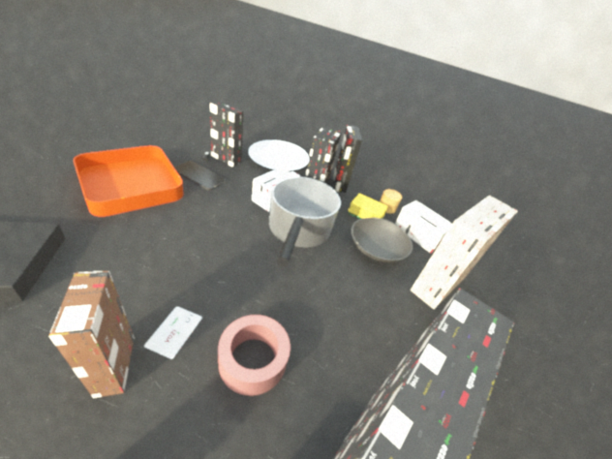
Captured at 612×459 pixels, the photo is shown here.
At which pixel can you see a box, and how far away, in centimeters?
(423, 226), 80.3 centimeters

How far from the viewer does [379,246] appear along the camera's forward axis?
793mm

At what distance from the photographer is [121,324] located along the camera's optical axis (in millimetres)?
447

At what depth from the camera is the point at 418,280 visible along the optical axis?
674 mm

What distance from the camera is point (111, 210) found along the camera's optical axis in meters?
0.71

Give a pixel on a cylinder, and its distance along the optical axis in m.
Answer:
(390, 199), 0.892 m

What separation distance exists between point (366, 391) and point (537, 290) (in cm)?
57.2

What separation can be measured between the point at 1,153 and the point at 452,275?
1.17m

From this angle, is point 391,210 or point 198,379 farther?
point 391,210

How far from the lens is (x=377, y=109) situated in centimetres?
164.9

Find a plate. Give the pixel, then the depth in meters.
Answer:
(278, 155), 1.066 meters

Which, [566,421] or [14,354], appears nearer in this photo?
[14,354]

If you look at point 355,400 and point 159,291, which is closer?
point 355,400

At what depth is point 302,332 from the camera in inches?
22.59

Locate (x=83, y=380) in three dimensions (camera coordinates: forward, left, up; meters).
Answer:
(0.402, 0.292, -0.198)

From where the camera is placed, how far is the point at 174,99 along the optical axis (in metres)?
1.29

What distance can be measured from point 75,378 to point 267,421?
294mm

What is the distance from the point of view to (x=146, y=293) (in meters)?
0.58

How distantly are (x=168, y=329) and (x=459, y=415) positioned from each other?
470 mm

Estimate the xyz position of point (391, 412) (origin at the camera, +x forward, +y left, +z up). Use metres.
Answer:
(0.217, -0.061, -0.130)
